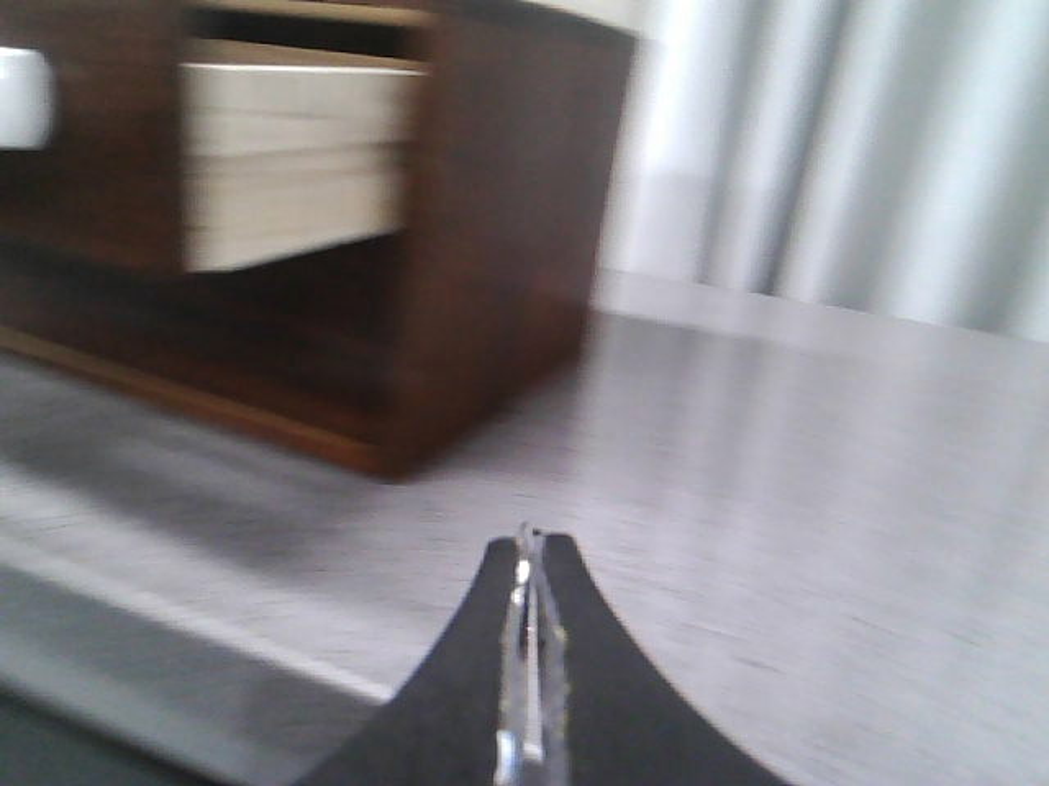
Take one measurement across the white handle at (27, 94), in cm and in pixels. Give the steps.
True span ≈ 2.8 cm
Endpoints: (27, 49), (27, 148)
Span in pixels = 148 - 49 = 99 px
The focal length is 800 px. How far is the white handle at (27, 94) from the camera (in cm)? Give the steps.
Distance from the camera = focal length * true span / span in pixels = 800 * 2.8 / 99 = 22.6 cm
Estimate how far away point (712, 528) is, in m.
0.354
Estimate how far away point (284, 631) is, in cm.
26.7
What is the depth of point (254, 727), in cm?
24.5
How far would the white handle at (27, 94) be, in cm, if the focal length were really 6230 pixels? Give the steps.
Distance from the camera = focal length * true span / span in pixels = 6230 * 2.8 / 99 = 176.2 cm
